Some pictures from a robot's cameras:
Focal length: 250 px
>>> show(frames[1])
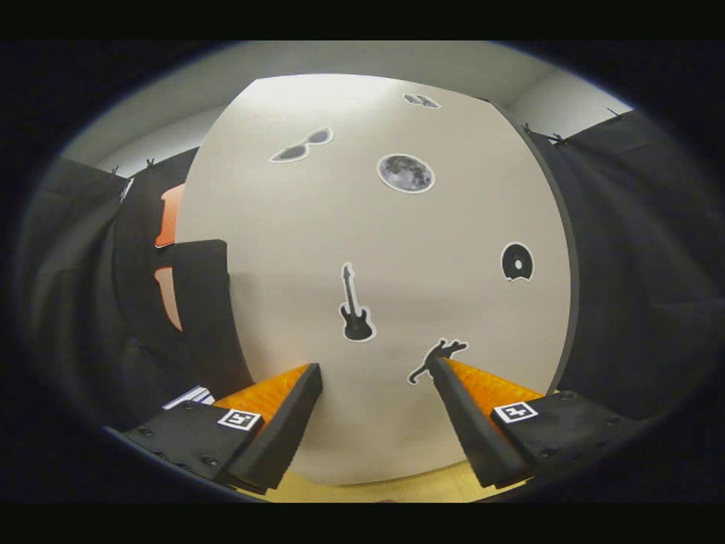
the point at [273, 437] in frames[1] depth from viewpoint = 7 centimetres.
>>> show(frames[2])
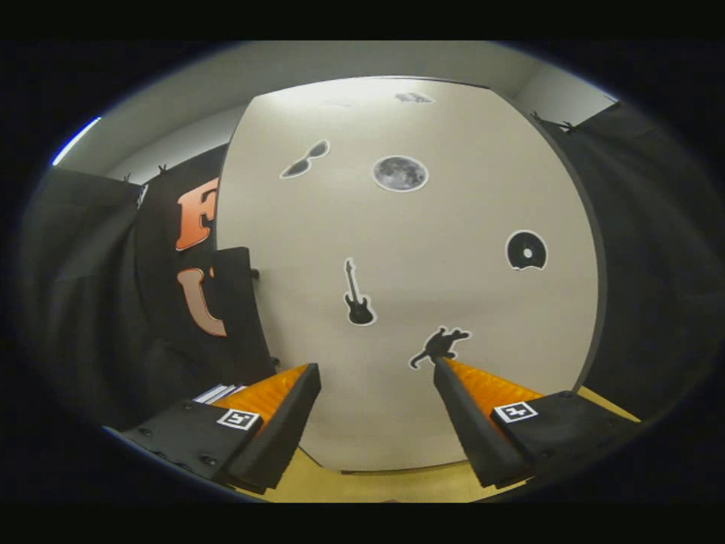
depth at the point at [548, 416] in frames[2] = 6 centimetres.
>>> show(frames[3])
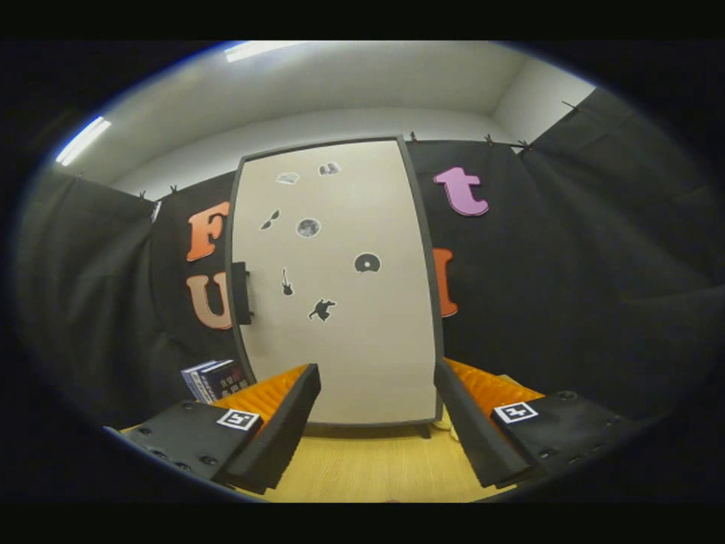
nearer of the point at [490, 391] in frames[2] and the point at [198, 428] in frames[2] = The point at [198, 428] in frames[2].
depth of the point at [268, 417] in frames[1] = 8 centimetres.
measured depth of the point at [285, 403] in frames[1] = 10 centimetres.
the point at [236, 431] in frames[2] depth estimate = 6 centimetres.
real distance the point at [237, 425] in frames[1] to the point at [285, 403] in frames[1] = 4 centimetres.
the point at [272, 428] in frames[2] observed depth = 7 centimetres.
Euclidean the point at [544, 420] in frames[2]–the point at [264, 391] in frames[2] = 13 centimetres.
